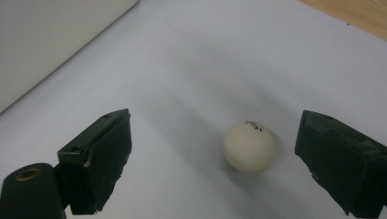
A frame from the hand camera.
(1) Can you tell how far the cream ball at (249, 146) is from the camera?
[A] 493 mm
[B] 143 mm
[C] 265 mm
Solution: [B] 143 mm
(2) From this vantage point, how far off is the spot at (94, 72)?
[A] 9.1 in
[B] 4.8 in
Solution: [A] 9.1 in
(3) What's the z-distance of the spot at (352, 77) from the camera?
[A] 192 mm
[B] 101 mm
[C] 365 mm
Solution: [A] 192 mm
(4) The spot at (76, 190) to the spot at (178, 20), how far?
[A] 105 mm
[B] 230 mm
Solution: [B] 230 mm
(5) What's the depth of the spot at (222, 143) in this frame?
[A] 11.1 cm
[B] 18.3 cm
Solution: [B] 18.3 cm
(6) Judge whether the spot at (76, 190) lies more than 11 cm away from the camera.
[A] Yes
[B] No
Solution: [B] No
